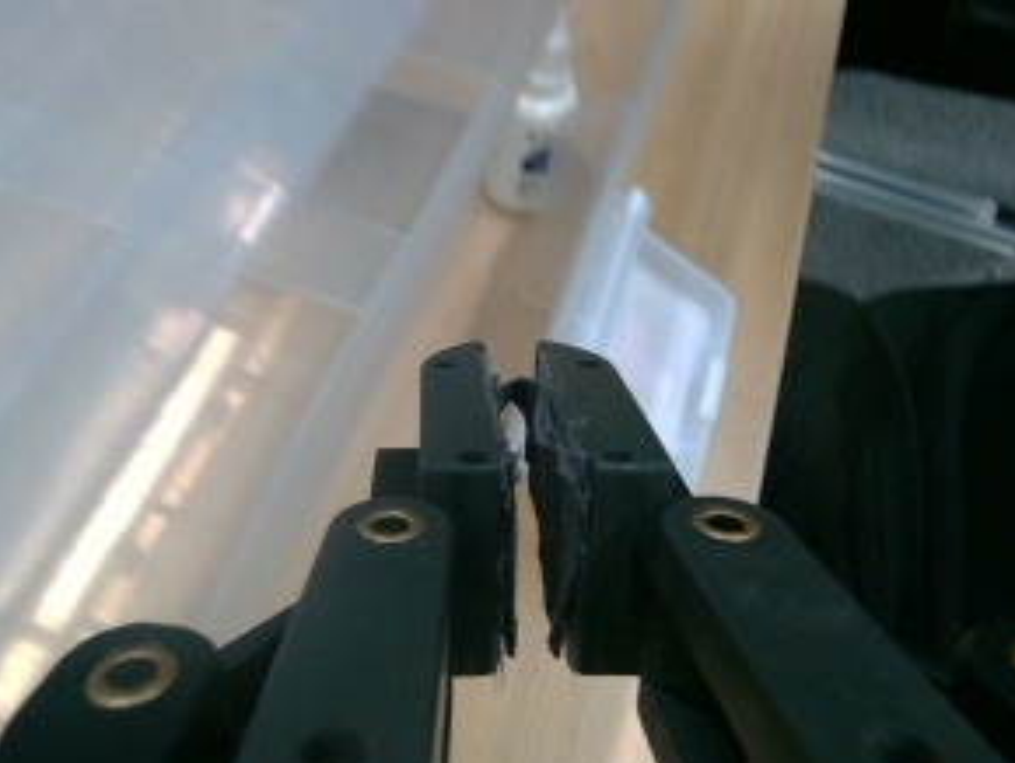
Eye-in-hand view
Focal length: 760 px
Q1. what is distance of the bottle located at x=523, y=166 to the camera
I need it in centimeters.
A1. around 30.0 centimeters

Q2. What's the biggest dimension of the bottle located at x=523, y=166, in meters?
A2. around 0.063 meters

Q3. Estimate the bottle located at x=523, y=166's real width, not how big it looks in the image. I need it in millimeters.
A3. around 22 millimeters

